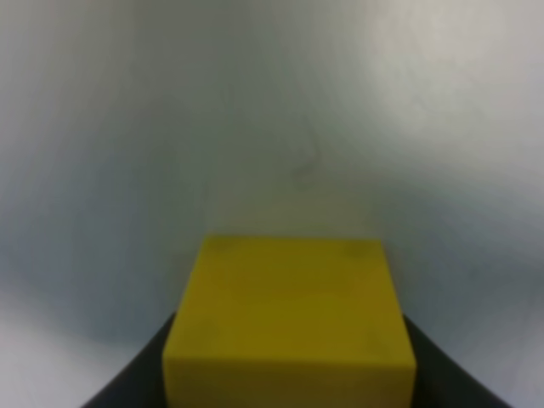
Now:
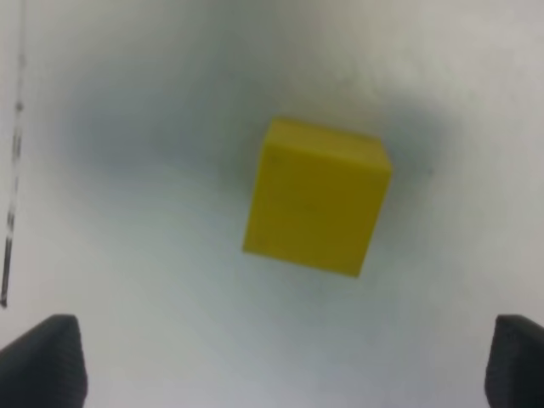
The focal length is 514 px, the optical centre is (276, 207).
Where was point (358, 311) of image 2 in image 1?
out of view
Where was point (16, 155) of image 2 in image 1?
out of view
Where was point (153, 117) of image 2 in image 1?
[6, 274]
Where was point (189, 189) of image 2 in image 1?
[93, 357]
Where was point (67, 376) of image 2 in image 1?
on the gripper
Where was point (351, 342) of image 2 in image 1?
out of view
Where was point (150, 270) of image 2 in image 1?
out of view
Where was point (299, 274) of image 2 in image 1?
out of view
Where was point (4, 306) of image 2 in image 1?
out of view
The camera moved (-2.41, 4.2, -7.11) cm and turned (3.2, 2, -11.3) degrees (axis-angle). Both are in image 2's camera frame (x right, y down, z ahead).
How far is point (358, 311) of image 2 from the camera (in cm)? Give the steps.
Match in image 1: out of view, so can't triangulate
Depth ≈ 21.0 cm
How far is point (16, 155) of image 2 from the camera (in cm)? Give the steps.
Match in image 1: out of view, so can't triangulate
Depth ≈ 20.2 cm
